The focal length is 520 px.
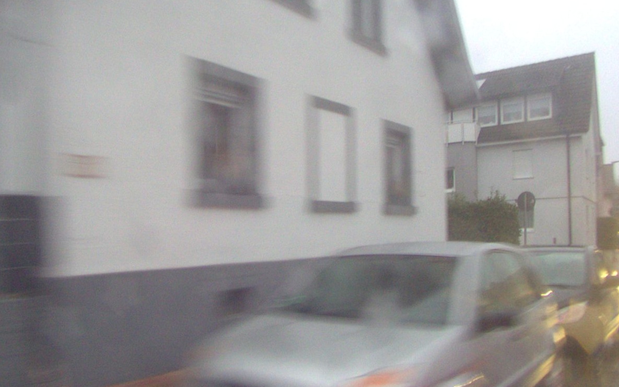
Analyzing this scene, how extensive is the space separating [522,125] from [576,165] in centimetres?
317

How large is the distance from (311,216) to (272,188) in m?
0.97

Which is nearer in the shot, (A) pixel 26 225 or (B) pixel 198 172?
(A) pixel 26 225

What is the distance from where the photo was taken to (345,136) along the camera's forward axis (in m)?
8.59

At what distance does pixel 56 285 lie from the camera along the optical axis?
4305 millimetres

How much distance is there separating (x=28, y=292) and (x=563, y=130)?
26.7 meters

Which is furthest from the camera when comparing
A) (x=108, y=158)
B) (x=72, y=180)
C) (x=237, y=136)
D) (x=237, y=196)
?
(x=237, y=136)

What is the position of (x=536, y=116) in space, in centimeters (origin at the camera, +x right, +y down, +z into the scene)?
(1113, -364, 2805)

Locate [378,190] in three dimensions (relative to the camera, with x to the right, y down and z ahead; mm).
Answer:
(1175, -40, 9370)

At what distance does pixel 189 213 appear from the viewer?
5.79m

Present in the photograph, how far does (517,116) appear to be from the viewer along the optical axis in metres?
28.6

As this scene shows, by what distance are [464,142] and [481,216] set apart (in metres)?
11.4

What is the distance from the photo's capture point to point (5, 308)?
3873 mm

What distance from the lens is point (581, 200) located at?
2630cm

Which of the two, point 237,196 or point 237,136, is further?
point 237,136

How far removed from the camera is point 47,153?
4.58m

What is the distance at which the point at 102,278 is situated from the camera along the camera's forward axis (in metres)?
4.66

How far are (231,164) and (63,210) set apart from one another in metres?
2.34

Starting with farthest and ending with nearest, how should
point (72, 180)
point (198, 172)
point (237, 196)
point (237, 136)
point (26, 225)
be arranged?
point (237, 136) → point (237, 196) → point (198, 172) → point (72, 180) → point (26, 225)

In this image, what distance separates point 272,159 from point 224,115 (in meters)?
0.90

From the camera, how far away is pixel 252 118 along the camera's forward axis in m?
6.78

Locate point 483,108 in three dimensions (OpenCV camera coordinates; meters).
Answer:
(9.05, -4.27, 29.38)

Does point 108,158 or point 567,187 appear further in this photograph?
point 567,187
